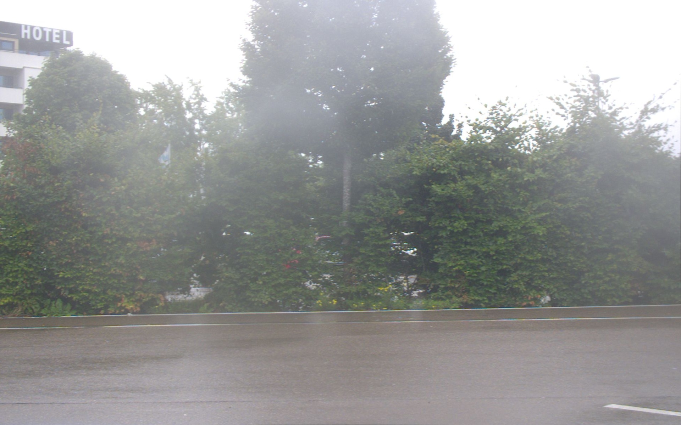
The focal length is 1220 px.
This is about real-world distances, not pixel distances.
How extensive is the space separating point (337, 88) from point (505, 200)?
288 cm

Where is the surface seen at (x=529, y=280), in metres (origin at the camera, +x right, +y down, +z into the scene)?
(2.73, 1.03, 17.33)

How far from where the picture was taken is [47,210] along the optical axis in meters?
17.5

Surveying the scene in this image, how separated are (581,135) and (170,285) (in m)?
6.43

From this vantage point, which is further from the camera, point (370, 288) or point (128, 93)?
point (128, 93)

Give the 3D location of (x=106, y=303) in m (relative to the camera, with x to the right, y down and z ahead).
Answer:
(-3.33, 1.36, 17.45)

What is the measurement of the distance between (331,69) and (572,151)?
3.74 m

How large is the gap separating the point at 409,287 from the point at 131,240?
4124 mm

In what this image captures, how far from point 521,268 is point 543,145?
2.54 m

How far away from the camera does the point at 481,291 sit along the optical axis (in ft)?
57.1

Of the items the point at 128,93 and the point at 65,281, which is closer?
the point at 65,281

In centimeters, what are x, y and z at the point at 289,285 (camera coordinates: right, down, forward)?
(-70, 111, 1748)

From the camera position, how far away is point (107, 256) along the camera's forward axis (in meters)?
17.5

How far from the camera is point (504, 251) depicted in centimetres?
1732

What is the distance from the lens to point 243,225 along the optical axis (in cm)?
1750

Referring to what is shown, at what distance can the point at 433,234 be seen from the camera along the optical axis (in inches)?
709

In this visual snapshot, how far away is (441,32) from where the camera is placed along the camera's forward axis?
17.5 meters

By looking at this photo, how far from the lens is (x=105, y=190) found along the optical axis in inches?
699

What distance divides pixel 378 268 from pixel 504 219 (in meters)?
1.94

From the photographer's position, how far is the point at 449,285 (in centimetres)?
1757
